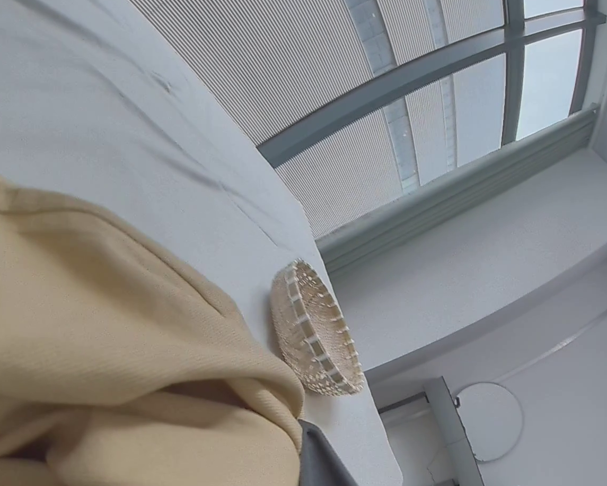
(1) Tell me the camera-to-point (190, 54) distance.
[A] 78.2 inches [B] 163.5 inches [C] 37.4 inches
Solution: [C] 37.4 inches
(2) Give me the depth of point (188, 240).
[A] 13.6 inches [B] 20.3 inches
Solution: [A] 13.6 inches
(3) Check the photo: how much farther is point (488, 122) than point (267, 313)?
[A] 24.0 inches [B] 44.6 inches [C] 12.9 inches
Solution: [B] 44.6 inches
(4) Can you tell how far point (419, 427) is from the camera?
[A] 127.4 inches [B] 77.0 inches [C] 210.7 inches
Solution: [B] 77.0 inches
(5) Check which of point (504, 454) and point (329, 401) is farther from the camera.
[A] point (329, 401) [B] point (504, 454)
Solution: [B] point (504, 454)
